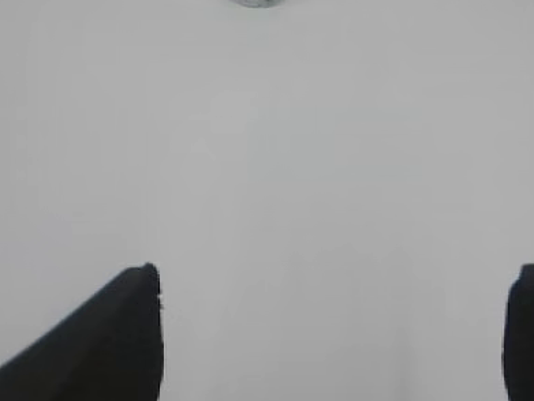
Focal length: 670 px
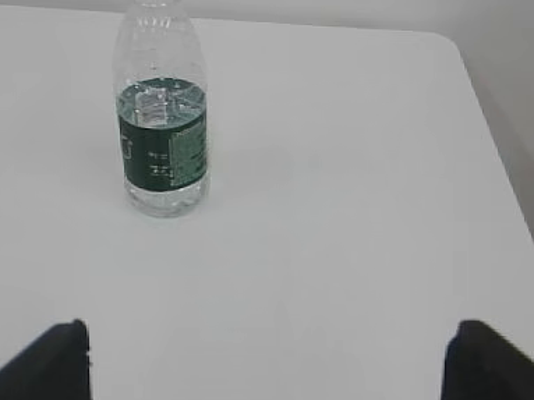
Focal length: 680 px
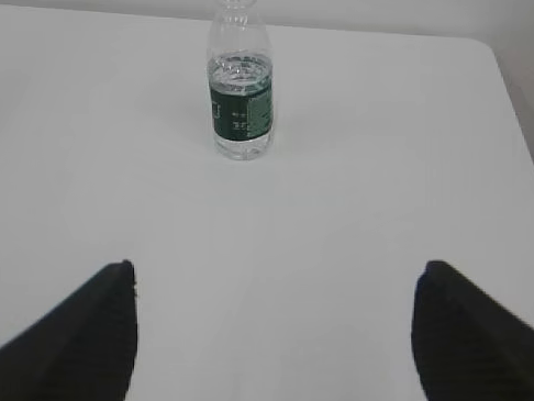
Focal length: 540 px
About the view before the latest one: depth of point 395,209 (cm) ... 52.1
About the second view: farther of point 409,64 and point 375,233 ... point 409,64
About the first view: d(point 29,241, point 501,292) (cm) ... 26.8
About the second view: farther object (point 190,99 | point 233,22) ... point 233,22
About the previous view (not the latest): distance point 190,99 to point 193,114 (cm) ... 1.1
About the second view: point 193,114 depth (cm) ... 45.6
